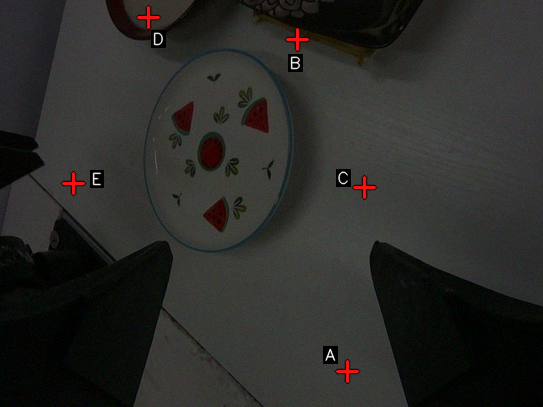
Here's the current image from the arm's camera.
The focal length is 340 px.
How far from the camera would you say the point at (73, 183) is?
Approximately 53.3 centimeters.
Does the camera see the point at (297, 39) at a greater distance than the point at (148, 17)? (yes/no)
No
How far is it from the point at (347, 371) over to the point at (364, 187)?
16.0 centimeters or so.
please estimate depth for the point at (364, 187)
28.2 centimeters or so.
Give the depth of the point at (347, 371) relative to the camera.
The point at (347, 371) sits about 28.9 centimeters away.
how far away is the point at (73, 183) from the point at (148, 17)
Approximately 29.4 centimeters.
